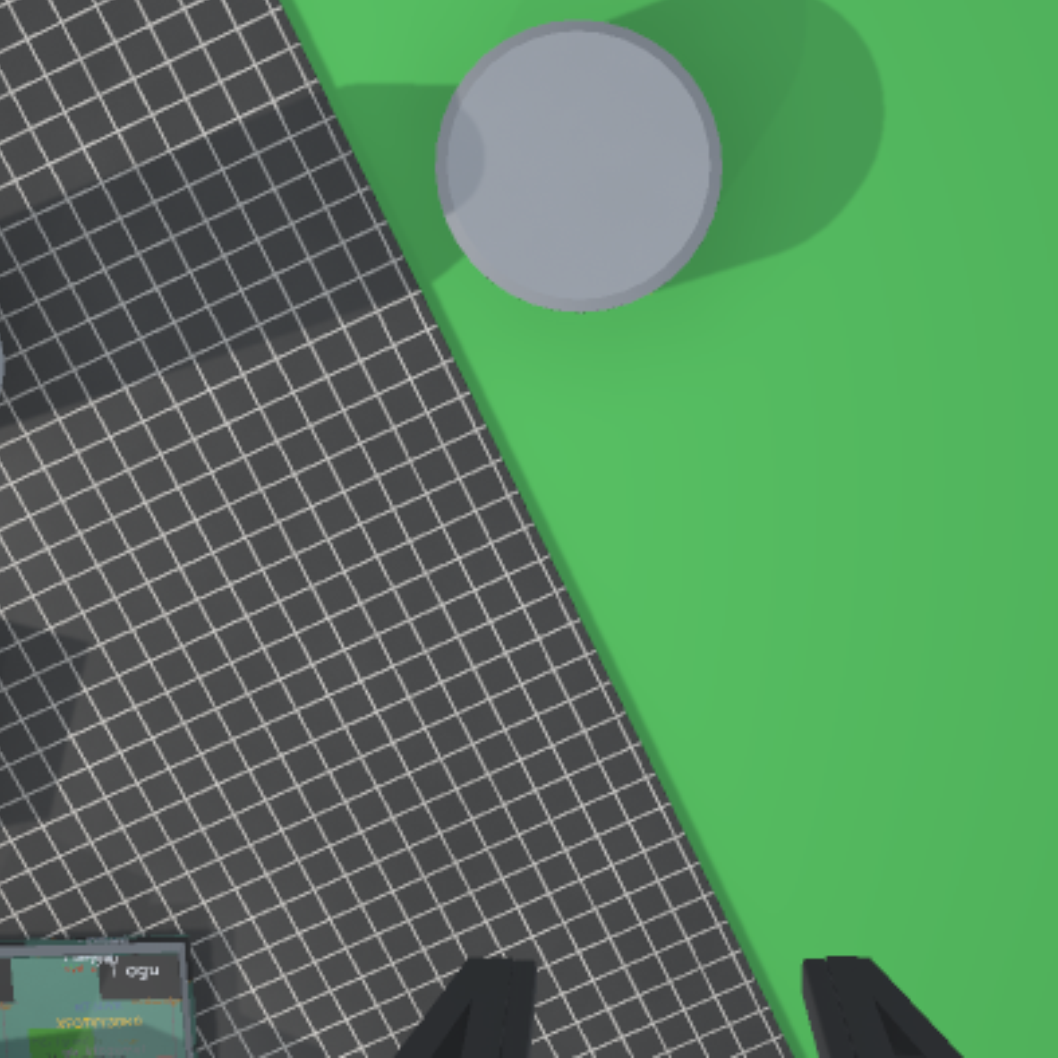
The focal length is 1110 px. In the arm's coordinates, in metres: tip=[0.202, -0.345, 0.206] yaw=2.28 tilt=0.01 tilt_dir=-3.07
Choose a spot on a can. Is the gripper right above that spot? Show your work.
Can: at (578, 165)
Spot straight below the gripper: (623, 486)
Offset right in the picture ≈ -0.015 m
Offset up in the picture ≈ 0.102 m
Picture right, in the arm's axes = (cos(yaw), sin(yaw)) = (cos(2.28), sin(2.28)) = (-0.651, 0.759)
Picture up, in the arm's axes = (-sin(yaw), cos(yaw)) = (-0.759, -0.651)
Move = offset right × picture right + offset up × picture up = -0.015 × (-0.651, 0.759) + 0.102 × (-0.759, -0.651) = (-0.068, -0.078) m
New position = tip + move = (0.202, -0.345) + (-0.068, -0.078) = (0.134, -0.423) m
Distance to move = √((-0.068)² + (-0.078)²) = 0.103 m
Lined up (within 0.02 m)? 0.103 ≥ 0.02, so no
